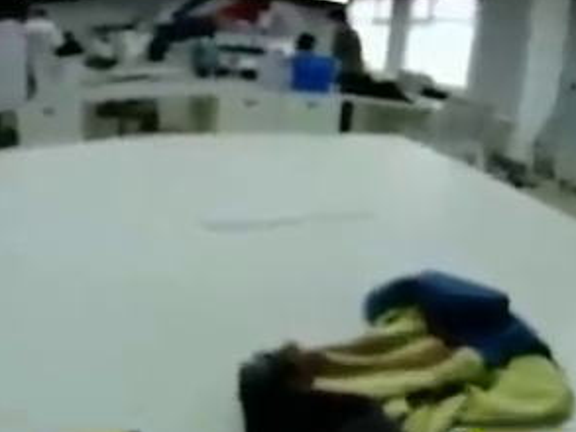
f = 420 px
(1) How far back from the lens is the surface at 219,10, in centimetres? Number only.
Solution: 558.7
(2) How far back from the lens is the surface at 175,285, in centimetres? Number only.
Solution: 39.5
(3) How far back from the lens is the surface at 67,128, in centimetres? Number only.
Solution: 199.9
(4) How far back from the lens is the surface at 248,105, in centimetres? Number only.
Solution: 239.8
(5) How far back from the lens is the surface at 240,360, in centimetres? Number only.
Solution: 30.3
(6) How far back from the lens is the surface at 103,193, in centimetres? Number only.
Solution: 63.2
